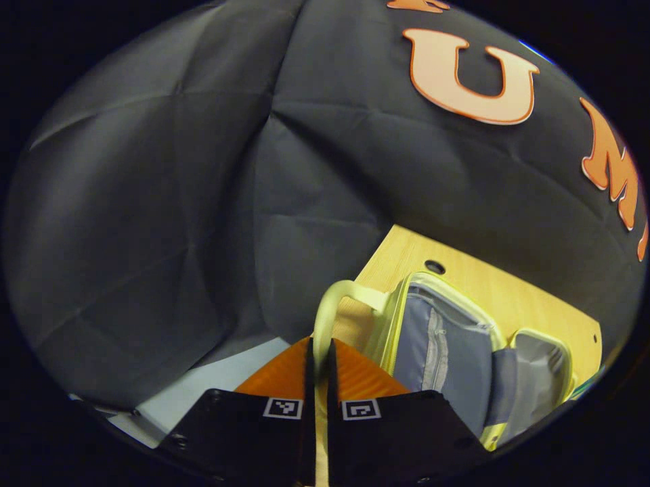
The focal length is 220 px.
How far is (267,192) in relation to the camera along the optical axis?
56.6 cm

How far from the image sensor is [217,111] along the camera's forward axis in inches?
13.82

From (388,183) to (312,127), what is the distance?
241mm

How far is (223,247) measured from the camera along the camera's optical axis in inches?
23.10

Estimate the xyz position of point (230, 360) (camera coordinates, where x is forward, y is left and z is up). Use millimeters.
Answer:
(809, 449, -630)

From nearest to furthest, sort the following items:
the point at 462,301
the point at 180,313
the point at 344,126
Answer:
the point at 462,301 → the point at 344,126 → the point at 180,313

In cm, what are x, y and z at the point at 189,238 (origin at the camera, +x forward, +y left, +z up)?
(47.6, 34.8, 1.6)

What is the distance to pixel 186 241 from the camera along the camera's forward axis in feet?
1.55

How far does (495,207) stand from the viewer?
37.3cm

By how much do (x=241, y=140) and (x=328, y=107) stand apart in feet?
0.77

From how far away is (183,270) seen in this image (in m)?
0.50

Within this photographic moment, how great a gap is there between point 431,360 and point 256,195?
23.06 inches

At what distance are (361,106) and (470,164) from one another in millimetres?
275

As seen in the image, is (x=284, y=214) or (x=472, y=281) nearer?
(x=472, y=281)

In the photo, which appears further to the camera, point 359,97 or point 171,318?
point 171,318

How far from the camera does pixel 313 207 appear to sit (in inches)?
22.63

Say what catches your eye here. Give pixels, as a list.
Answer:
- pale yellow suitcase [395, 305]

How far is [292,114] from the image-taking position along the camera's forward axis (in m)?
0.45
